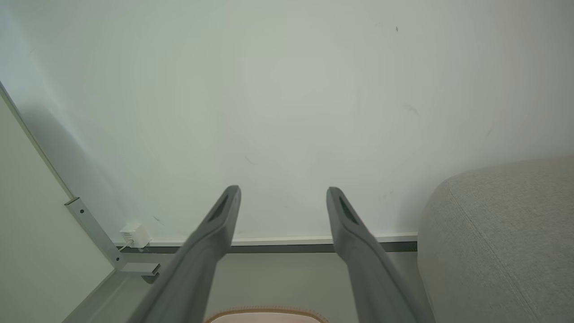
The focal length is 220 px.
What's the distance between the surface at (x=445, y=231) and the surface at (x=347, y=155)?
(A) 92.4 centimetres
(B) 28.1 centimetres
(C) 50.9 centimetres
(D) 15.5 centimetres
(B)
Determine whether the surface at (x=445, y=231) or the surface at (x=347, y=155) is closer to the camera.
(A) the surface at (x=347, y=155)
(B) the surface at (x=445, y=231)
(B)
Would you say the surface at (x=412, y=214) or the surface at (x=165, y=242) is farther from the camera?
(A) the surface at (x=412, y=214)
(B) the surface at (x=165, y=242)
(B)
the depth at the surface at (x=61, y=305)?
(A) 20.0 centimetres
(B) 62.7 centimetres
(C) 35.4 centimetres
(B)
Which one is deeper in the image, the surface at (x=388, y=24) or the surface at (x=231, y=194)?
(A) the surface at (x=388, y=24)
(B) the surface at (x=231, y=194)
(A)
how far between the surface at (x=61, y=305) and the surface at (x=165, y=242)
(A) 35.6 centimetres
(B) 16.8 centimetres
(A)
